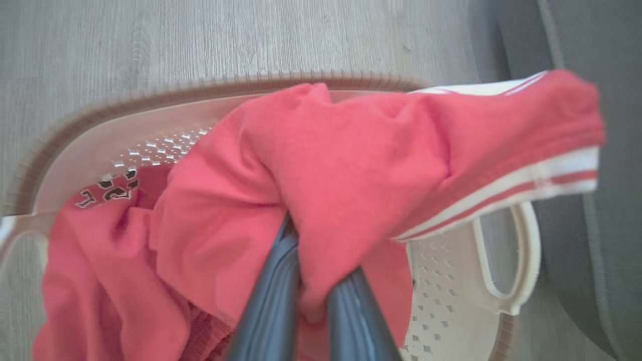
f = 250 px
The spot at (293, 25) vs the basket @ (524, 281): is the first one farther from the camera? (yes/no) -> yes
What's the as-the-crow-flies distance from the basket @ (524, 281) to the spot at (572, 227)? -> 16.9 cm
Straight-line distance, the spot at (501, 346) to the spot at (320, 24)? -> 37.1 cm
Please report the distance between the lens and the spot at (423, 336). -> 20.4 cm
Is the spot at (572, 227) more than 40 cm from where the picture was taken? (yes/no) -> no
